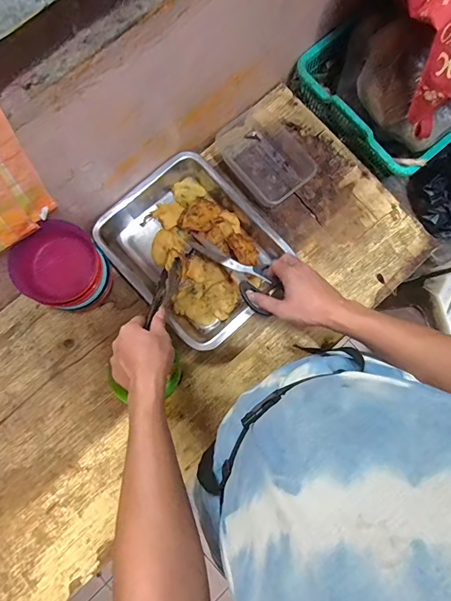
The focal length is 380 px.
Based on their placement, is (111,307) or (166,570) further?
(111,307)

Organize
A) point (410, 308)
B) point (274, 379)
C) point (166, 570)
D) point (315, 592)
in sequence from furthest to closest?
point (410, 308) → point (274, 379) → point (166, 570) → point (315, 592)

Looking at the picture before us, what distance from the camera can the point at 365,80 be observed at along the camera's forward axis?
2.141ft

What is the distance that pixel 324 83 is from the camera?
0.780 m

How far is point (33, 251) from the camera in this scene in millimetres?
536

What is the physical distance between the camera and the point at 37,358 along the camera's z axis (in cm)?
66.0

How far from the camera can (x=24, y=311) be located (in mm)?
672

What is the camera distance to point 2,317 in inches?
26.24

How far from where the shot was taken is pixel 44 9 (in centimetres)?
34.4

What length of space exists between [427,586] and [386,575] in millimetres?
18

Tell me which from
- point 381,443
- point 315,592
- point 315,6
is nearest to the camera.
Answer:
point 315,592

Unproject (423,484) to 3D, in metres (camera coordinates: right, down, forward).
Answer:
(0.115, 0.107, 0.222)

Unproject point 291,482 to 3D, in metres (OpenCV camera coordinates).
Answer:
(0.049, 0.136, 0.284)

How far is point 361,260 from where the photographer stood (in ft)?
2.320

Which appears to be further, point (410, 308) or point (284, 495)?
point (410, 308)

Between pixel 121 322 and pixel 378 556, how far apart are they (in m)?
0.554

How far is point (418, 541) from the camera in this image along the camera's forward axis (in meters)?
0.194

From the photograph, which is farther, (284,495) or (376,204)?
(376,204)

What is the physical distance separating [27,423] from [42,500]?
0.127 meters

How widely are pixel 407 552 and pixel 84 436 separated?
22.27 inches

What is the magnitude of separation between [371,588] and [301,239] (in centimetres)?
59.3

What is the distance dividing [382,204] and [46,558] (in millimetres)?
842

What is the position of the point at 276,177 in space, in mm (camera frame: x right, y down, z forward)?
(97, -234, 725)
